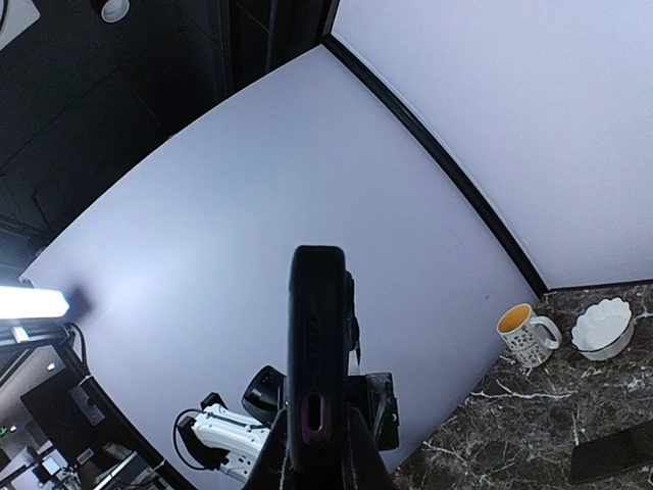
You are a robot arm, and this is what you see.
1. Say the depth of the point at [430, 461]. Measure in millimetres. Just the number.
618
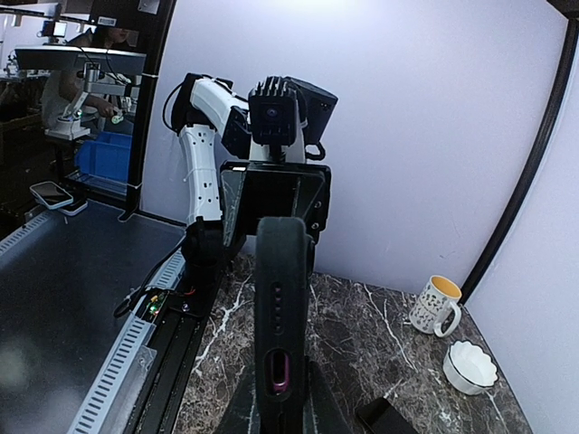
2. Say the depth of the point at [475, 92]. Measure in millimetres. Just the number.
620
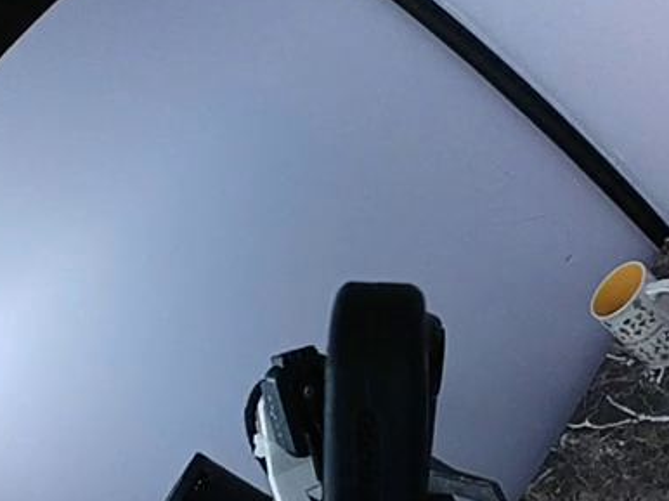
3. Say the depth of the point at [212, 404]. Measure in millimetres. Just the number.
715
